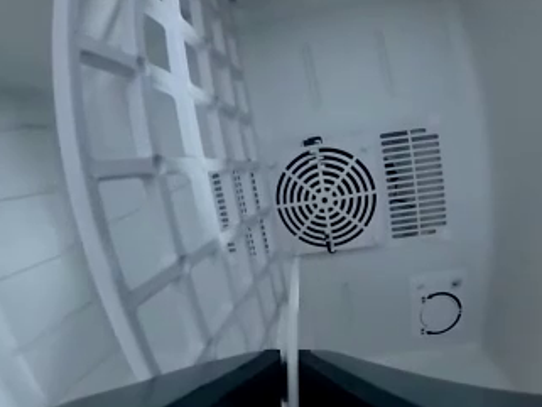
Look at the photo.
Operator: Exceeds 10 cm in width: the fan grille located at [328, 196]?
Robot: no
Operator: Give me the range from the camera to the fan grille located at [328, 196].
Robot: 7.7 in
